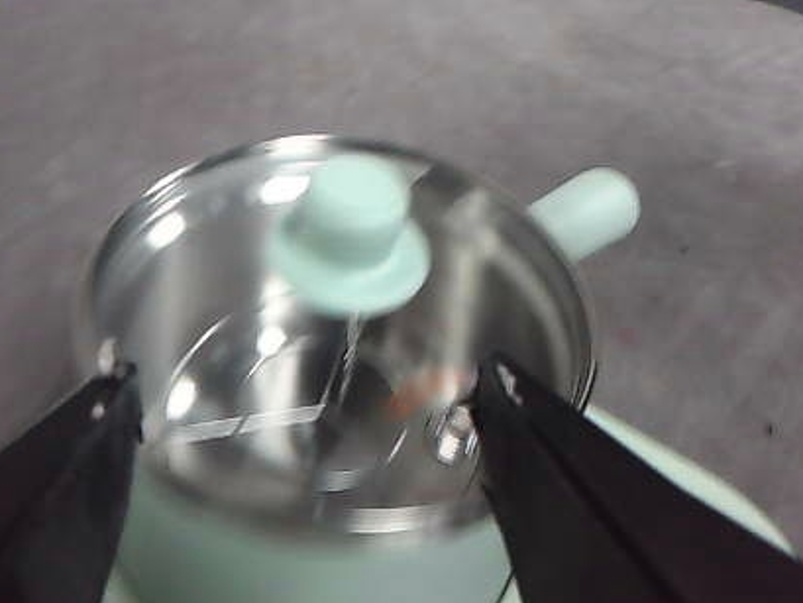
What's the planar correction from the current tool axis to the pot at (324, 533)? A rough figure will do. -> Right: 0 centimeters; down: 9 centimeters.
Forward gap along the tool axis between gripper tips and the pot? A rough figure will do. -> Around 7 centimeters.
